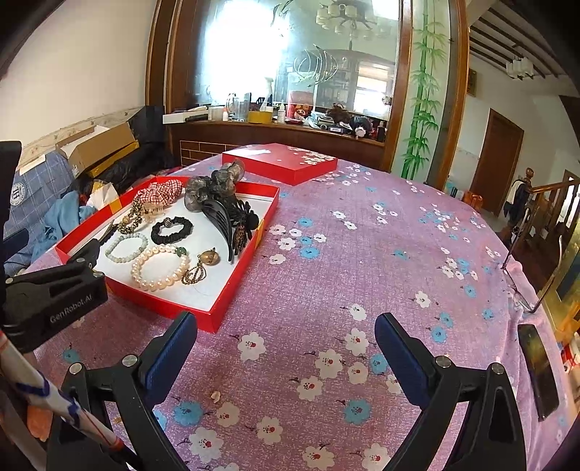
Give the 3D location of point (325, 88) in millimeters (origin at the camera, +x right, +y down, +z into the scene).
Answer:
(181, -752, 826)

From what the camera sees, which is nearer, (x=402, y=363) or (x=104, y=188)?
(x=402, y=363)

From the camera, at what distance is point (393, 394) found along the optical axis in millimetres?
135

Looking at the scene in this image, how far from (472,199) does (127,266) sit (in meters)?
4.63

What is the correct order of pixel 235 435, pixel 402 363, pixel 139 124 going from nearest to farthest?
pixel 402 363, pixel 235 435, pixel 139 124

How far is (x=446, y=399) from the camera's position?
4.4cm

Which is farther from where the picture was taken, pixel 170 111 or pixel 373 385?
pixel 170 111

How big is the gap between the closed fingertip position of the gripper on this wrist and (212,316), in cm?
6.7

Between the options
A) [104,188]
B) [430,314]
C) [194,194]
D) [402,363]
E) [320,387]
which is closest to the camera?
[402,363]

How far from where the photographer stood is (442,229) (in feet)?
1.27

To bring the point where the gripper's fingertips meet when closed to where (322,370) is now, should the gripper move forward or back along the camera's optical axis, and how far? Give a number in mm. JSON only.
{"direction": "forward", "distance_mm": 25}

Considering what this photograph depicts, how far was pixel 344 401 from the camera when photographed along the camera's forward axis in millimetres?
133

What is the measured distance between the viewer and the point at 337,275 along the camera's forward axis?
24.8 cm

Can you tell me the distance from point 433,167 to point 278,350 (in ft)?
3.32

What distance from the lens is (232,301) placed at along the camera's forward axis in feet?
0.66

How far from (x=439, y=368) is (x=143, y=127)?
4.994 ft

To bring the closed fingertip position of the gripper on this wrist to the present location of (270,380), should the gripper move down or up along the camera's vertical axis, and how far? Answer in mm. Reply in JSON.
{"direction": "down", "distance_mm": 60}

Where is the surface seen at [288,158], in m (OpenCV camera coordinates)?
(0.006, -0.228, 0.525)

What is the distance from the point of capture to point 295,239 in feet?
0.97

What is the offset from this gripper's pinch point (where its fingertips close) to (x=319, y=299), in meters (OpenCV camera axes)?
(0.031, 0.013, 0.087)

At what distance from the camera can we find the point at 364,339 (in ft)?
0.59

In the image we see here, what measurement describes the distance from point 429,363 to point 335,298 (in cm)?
15.5

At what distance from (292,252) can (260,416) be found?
0.19 m

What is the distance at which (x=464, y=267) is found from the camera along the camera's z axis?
28.4cm

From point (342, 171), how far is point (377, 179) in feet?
0.35

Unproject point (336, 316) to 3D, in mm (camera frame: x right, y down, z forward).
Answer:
(47, 63, 200)

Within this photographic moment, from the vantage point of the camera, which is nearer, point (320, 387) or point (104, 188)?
point (320, 387)
